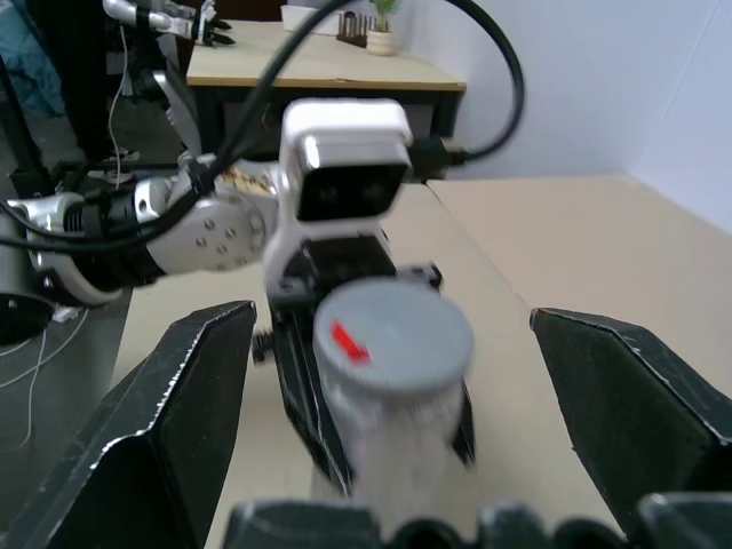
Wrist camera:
What is the direct line distance between pixel [245, 196] and pixel [548, 312], in m? Leave out the unit.
0.187

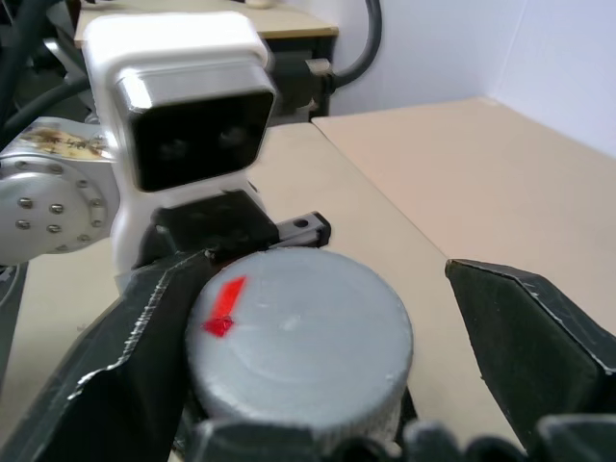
What is the direct line distance between pixel [317, 385] and pixel [178, 214], in m? Leave out the unit.
0.084

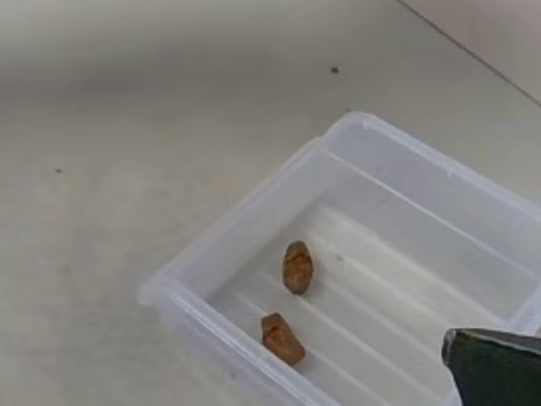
What is the direct line distance between pixel [452, 102] and pixel [488, 245], in m? Leave out the unit.
0.089

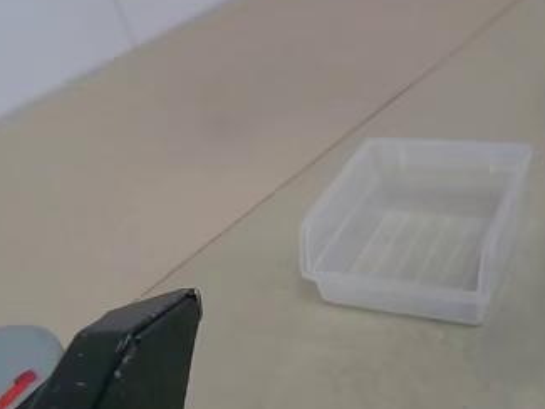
What is the direct line distance between pixel [287, 383] and pixel [404, 129], in m? Leave out the unit.
0.244

